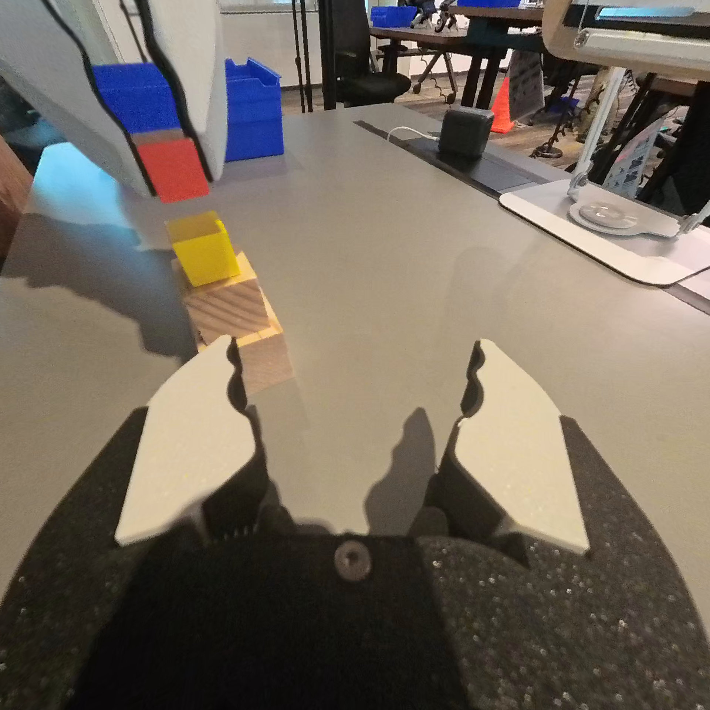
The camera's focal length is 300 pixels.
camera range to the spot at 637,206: 39.8 cm
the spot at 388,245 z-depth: 34.4 cm
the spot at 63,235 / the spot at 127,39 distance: 490.6 cm
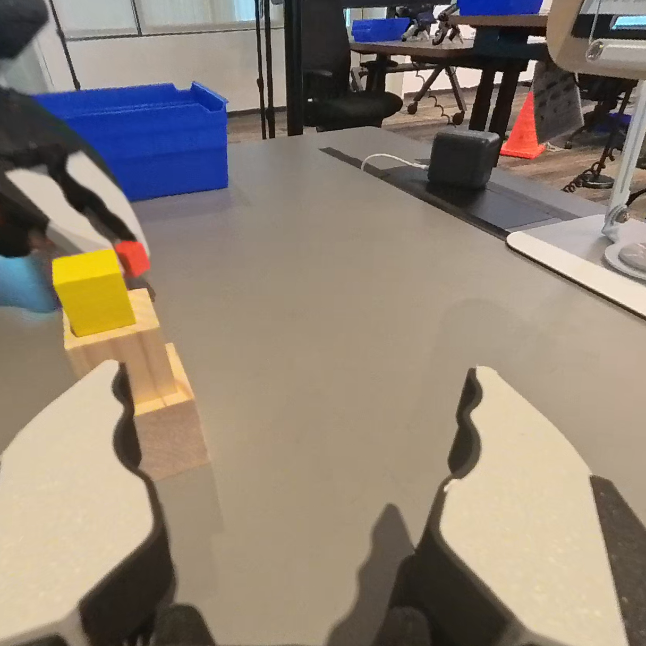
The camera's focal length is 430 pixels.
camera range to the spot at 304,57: 270.4 cm
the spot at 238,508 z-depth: 20.3 cm
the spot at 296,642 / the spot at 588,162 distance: 420.0 cm
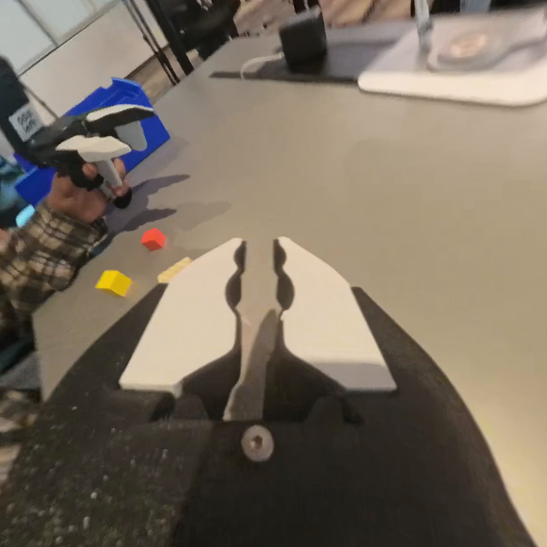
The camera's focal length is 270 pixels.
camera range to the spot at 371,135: 32.9 cm
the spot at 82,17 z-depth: 344.3 cm
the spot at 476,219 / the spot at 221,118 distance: 45.9 cm
